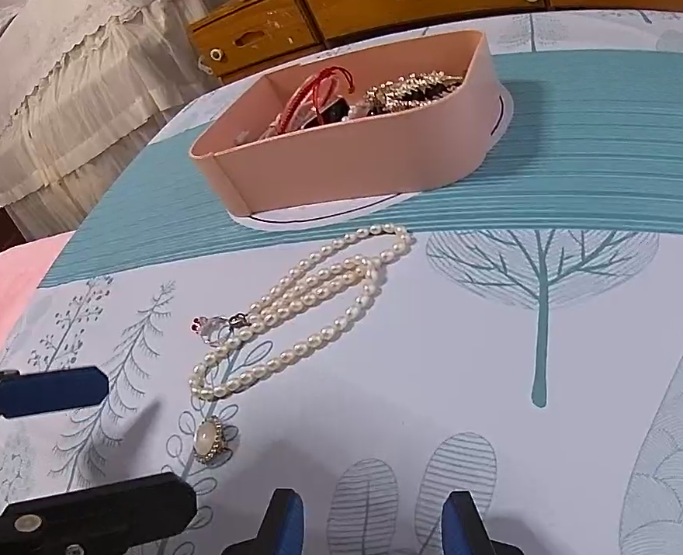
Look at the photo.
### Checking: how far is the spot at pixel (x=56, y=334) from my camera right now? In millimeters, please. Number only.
320

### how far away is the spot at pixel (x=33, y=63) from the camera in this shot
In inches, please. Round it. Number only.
54

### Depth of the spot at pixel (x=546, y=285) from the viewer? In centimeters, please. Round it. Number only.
17

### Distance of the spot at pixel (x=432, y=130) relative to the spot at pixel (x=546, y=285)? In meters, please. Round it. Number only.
0.09

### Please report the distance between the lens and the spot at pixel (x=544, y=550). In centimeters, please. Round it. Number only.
10

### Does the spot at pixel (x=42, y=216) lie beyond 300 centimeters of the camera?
Nope.

